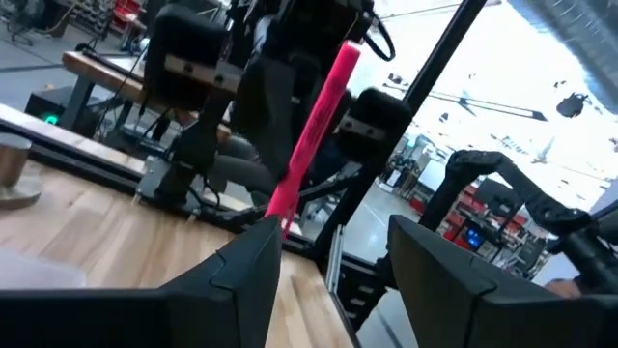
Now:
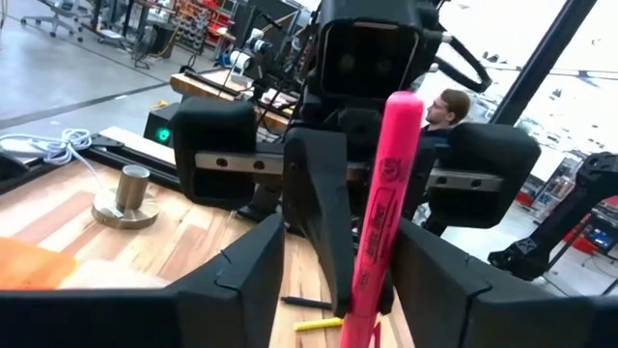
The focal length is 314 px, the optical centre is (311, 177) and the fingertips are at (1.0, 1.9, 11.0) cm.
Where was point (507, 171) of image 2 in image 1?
[390, 127]
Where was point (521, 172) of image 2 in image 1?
[399, 129]
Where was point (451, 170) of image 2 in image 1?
[355, 119]
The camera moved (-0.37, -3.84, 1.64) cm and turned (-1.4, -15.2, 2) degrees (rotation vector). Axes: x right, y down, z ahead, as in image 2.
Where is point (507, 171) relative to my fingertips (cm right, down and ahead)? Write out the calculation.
Same point in image 1: (390, 127)
Lens distortion: small
Corrected for the turn = (390, 127) rotated by (1.4, 15.2, -2) degrees = (486, 108)
Shift in y = 108 - 171 = -63 px
Pixels from centre = 108 - 177 = -69 px
Depth = (focal length * move down - pixels from centre * move ahead) / shift = (314 * (-3.84) - (-69) * 1.64) / (-63) = (-1205.76 - (-113.16)) / (-63) = -1092.6 / (-63) = 17.3 cm
Right of the camera: about 11.0 cm
Down from the camera: about -0.3 cm
Offset = (right, down, depth) - fingertips = (11.0, -0.3, 17.3) - (1.0, 1.9, 11.0) = (10.0, -2.2, 6.3) cm
Between the fingers? no
